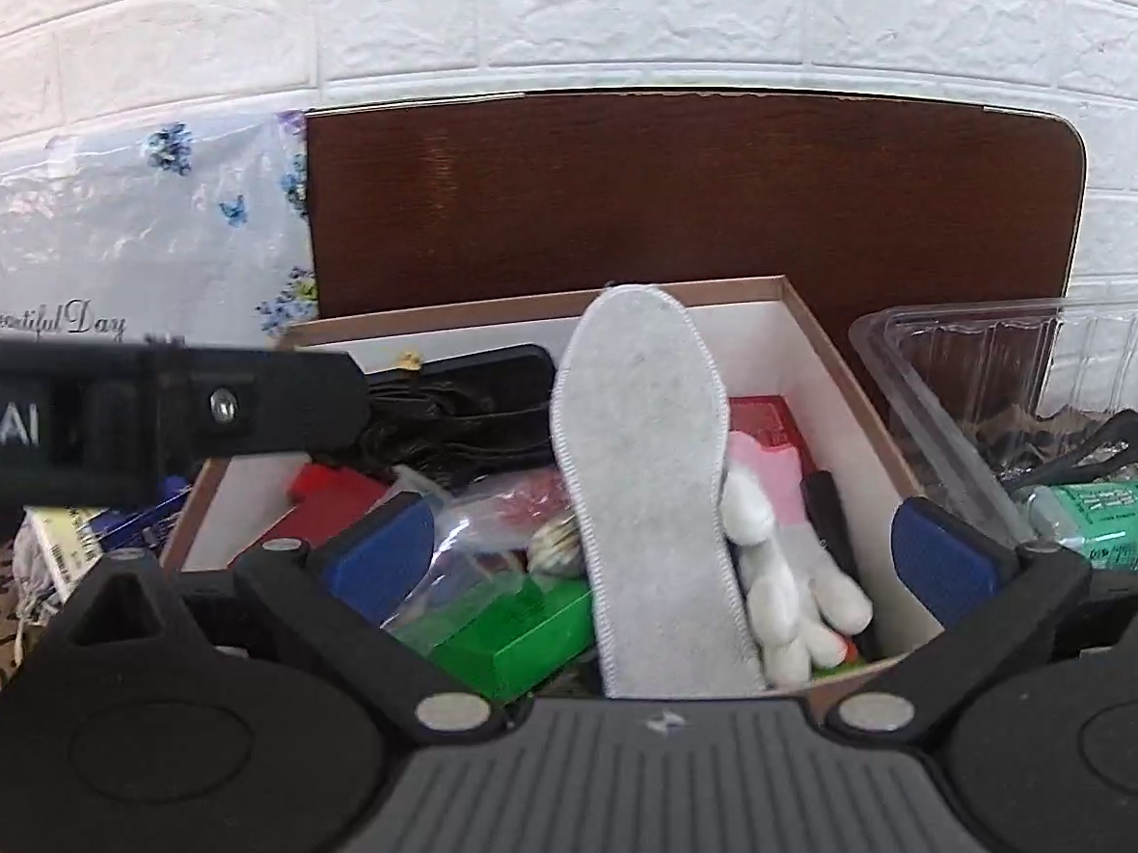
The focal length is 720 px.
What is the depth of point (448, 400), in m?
0.344
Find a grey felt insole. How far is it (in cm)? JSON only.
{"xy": [645, 474], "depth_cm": 28.4}
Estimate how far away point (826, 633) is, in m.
0.240
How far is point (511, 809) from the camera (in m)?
0.044
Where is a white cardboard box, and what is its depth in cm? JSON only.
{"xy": [820, 358], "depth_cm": 36.4}
